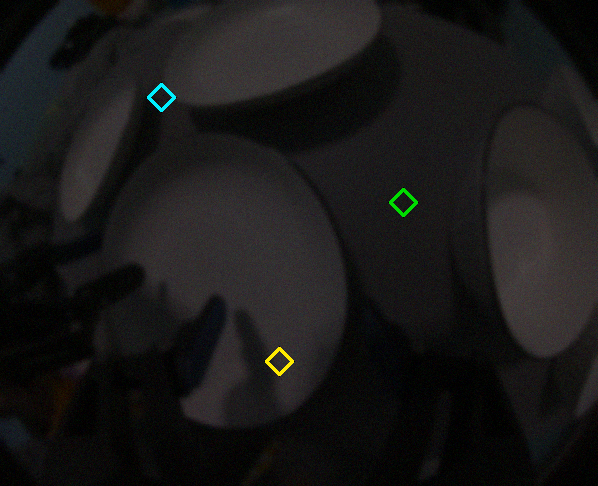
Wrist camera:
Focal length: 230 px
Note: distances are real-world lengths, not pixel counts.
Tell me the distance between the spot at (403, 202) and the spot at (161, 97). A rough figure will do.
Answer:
Estimated: 0.25 meters.
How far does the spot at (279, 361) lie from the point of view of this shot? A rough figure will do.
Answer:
I'd say 0.12 meters.
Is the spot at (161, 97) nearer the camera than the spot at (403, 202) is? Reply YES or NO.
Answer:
NO
